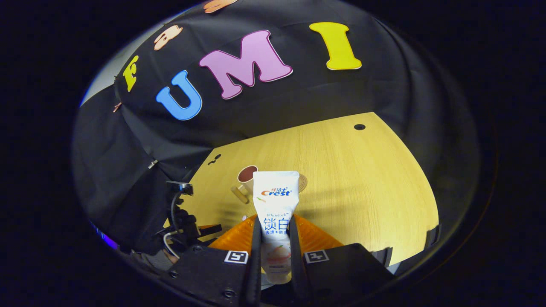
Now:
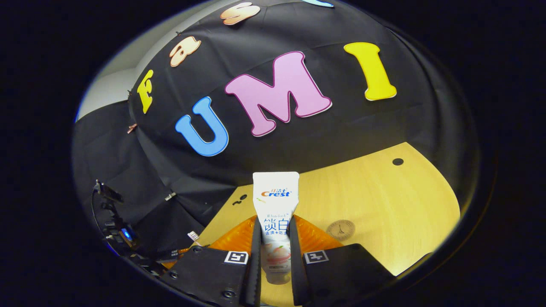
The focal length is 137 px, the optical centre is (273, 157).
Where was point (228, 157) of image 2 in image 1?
[203, 121]
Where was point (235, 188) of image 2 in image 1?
[211, 150]
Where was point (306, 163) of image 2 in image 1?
[272, 124]
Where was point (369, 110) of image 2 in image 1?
[330, 78]
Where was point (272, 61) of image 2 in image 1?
[241, 38]
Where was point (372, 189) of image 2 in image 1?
[326, 147]
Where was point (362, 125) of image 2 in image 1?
[324, 92]
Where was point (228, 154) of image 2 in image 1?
[202, 117]
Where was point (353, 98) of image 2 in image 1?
[315, 67]
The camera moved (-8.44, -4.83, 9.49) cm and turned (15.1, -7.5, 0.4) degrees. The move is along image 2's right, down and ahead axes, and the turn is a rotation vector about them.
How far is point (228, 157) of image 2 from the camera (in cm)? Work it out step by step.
Match in image 1: (203, 121)
Lens distortion: too large to triangulate
Estimated depth: about 75.9 cm
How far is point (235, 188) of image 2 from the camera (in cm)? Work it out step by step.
Match in image 1: (211, 150)
Lens distortion: too large to triangulate
Estimated depth: about 101.2 cm
